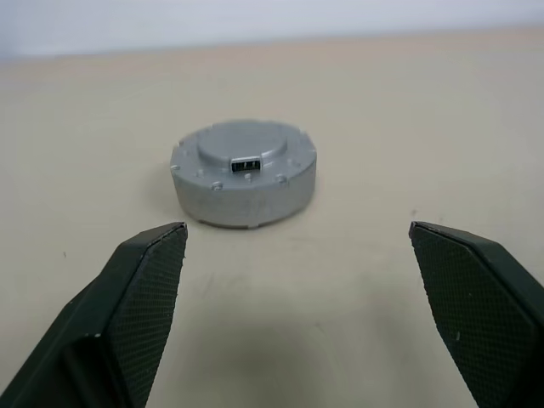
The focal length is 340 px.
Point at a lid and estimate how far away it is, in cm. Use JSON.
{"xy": [241, 146], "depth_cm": 18.3}
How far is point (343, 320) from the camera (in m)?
0.13
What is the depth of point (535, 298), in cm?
6.0
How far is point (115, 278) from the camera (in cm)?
6.5
